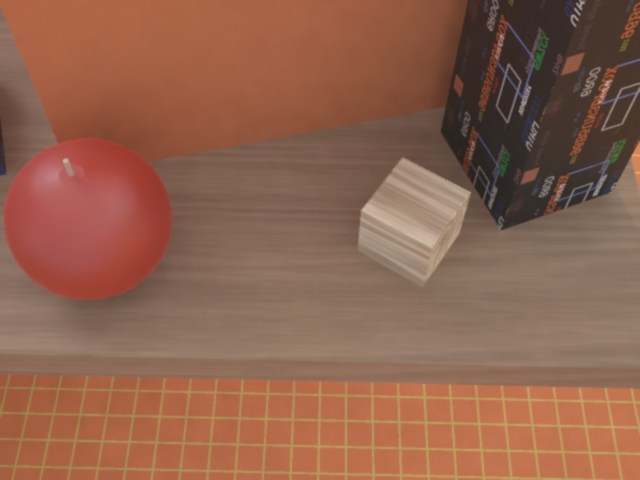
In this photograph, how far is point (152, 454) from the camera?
1169mm

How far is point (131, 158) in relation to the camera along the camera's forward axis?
38.8cm

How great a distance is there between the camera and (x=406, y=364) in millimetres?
404

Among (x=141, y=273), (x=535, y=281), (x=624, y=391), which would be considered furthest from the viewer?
(x=624, y=391)

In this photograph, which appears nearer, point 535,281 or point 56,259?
point 56,259

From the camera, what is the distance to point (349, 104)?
468 millimetres

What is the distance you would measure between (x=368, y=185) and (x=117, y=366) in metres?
0.169

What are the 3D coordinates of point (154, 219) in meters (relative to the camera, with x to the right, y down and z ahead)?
(-0.078, -0.010, 0.383)

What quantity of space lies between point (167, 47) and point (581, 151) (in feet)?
0.696

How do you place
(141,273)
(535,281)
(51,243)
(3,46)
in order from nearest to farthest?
(51,243)
(141,273)
(535,281)
(3,46)

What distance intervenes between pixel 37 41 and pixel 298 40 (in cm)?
12.7

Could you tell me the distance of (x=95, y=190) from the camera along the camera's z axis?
367 millimetres

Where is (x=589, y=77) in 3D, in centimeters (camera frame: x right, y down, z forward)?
(11.7, -7.1, 35.1)

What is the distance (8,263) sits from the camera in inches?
16.91

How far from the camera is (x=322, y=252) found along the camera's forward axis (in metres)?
0.435

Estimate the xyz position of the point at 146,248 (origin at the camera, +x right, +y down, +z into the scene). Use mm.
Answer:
(-82, 4, 382)

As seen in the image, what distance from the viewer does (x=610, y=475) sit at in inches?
45.64

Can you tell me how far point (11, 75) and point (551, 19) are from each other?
333 millimetres

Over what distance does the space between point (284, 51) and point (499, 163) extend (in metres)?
0.126

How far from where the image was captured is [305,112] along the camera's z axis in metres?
0.464

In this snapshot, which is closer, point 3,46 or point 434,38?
point 434,38

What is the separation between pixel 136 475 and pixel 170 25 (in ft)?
2.963
